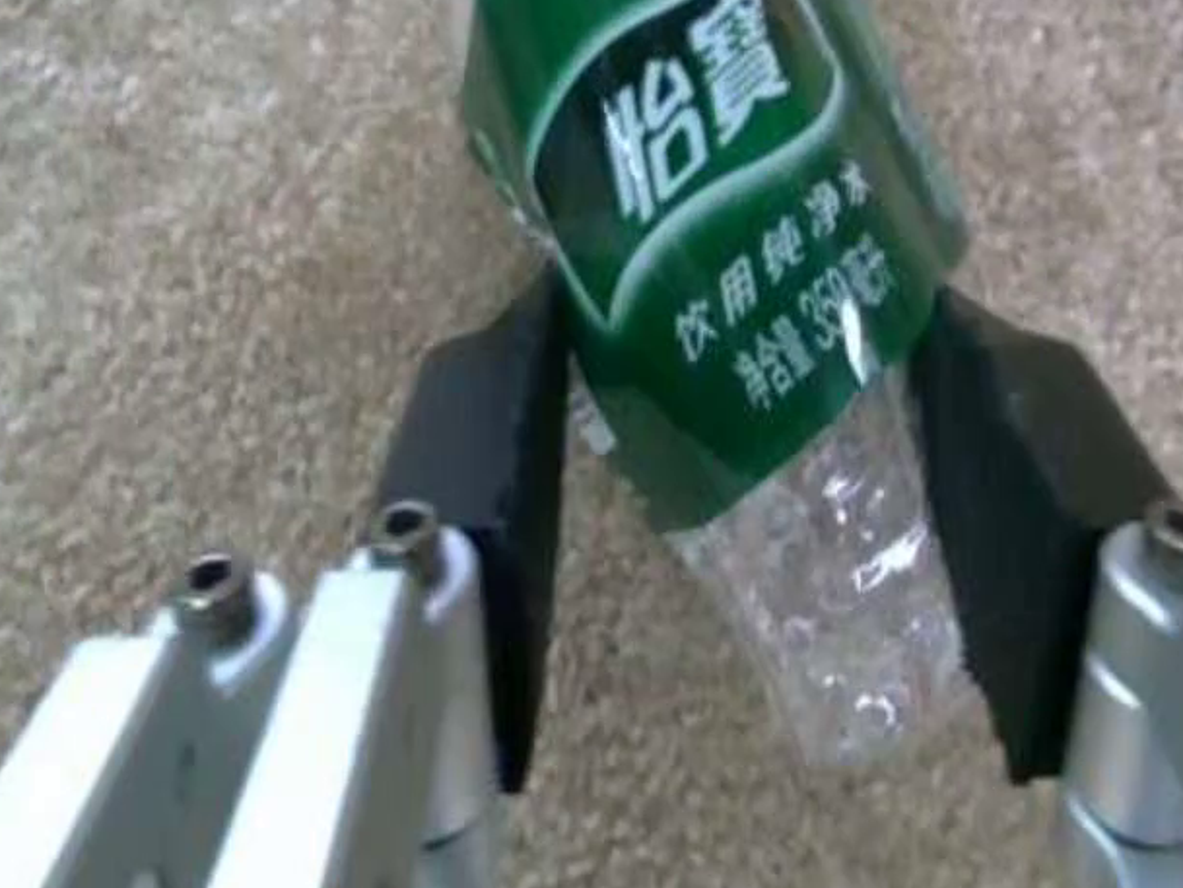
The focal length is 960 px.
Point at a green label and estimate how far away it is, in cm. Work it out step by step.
Location: (709, 232)
Opposite edges: (547, 228), (884, 61)
Span in the image = sqrt((884 - 547)**2 + (228 - 61)**2) = 376 px
Physical span ~ 4.5 cm
Depth = focal length * physical span / span in the image = 960 * 4.5 / 376 = 11.5 cm
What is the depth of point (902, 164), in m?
0.119
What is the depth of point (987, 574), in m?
0.105
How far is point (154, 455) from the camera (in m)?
0.154
